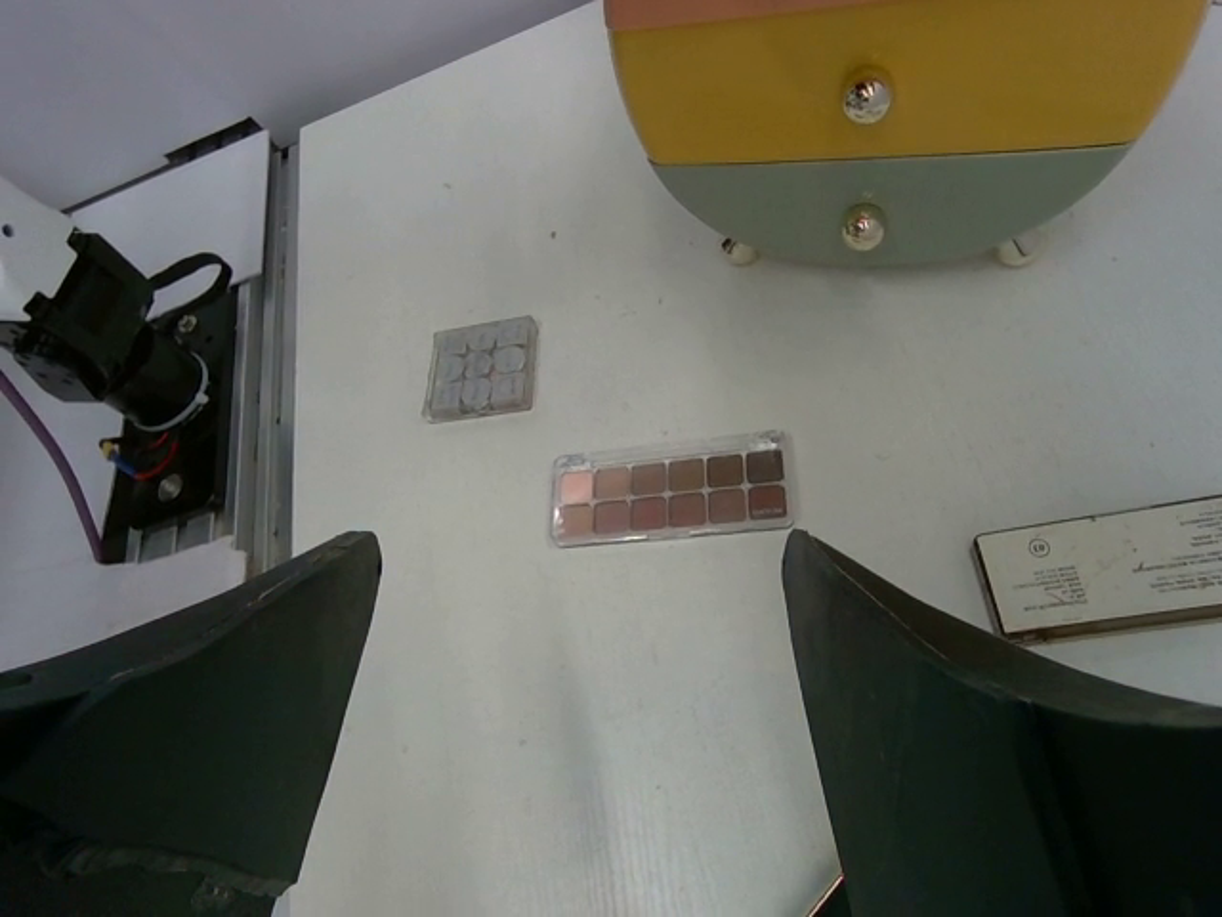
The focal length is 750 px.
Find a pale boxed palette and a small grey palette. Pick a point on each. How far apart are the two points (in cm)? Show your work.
Pale boxed palette: at (1127, 568), depth ≈ 31.8 cm
Small grey palette: at (485, 367), depth ≈ 47.5 cm
Gap across the image ≈ 32.0 cm
Depth gap = 47.5 - 31.8 = 15.7 cm
Straight-line distance = √(gap across the image² + depth gap²) = √(32.0² + 15.7²) = 35.6 cm
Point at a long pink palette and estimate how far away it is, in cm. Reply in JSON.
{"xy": [673, 490], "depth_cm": 40.5}
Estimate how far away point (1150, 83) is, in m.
0.295
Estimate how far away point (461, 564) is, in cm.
42.7
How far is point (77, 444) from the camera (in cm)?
57.6
